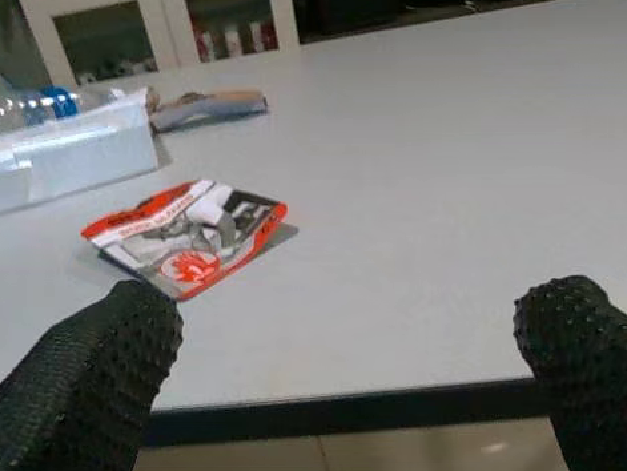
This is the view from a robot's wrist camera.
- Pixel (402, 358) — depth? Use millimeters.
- 177 mm.
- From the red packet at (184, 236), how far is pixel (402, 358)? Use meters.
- 0.13 m.
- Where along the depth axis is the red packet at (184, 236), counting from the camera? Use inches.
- 10 in.
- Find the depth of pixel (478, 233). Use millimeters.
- 240 mm.
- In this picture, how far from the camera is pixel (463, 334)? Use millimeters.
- 182 mm.
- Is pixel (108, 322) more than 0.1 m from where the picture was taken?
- No.
